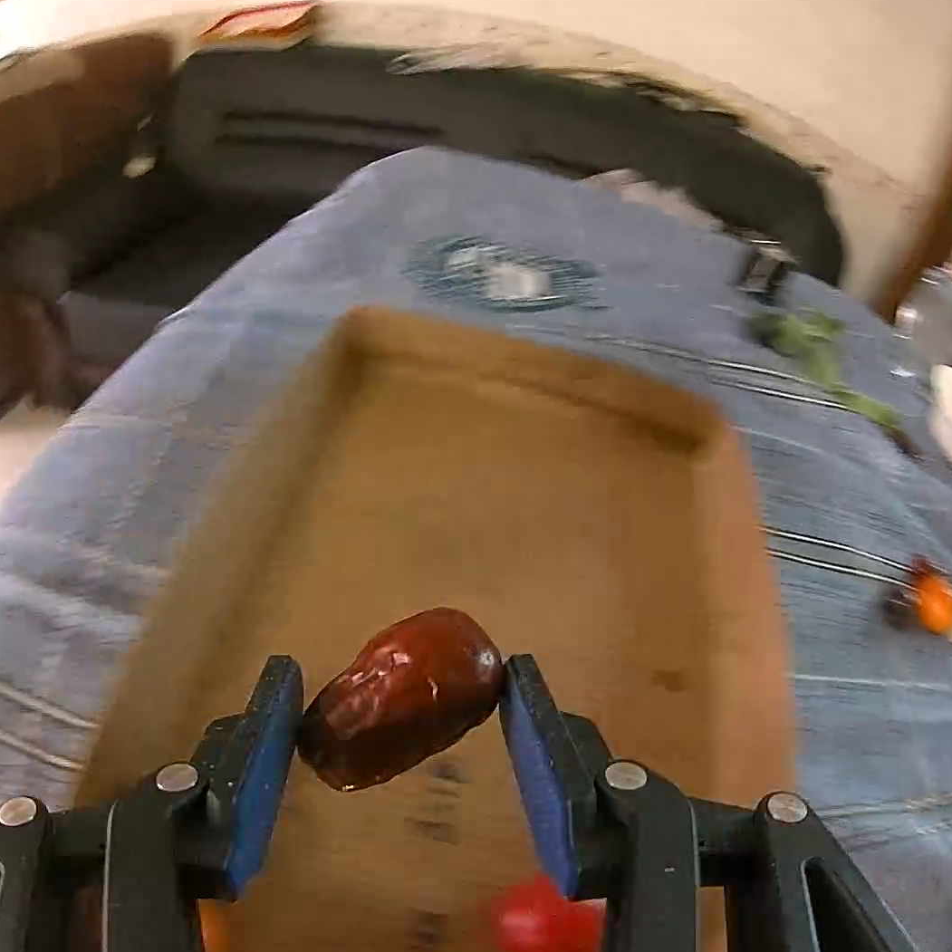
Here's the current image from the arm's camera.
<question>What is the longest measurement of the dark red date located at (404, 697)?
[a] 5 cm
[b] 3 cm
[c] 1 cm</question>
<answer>a</answer>
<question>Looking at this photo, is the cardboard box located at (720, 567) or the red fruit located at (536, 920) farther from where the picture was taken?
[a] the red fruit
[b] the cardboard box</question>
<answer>b</answer>
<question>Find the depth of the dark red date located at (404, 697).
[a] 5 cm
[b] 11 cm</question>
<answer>b</answer>
